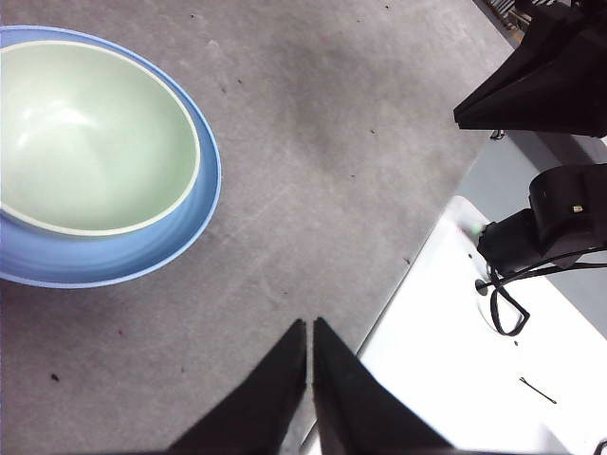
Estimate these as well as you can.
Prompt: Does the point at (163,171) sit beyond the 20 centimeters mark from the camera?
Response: Yes.

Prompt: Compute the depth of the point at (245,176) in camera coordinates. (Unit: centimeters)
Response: 38.4

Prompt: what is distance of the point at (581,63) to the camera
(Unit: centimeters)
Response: 24.4

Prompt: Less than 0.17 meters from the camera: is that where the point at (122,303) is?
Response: No.

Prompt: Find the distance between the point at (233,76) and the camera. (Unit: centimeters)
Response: 42.4

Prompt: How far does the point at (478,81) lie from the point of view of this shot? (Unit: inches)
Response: 27.7

